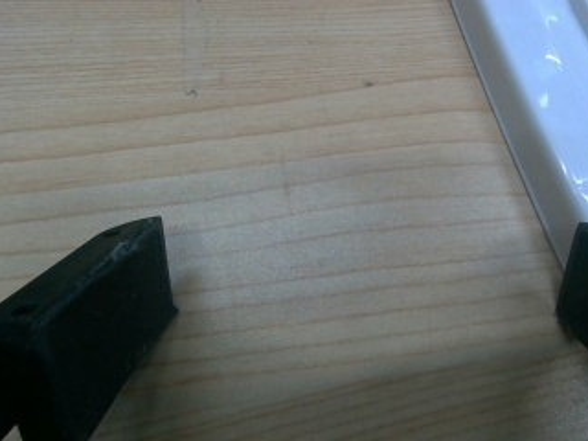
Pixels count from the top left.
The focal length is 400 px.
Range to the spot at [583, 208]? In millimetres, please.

Its depth is about 96 millimetres.

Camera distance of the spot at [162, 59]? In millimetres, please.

Approximately 135 millimetres.

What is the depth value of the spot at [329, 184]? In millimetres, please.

It's 111 millimetres away.

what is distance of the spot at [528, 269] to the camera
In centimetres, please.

It's 9.6 centimetres away.

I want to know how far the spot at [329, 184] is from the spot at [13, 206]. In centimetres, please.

I'd say 8.6 centimetres.

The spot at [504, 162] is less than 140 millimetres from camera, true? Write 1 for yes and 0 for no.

1

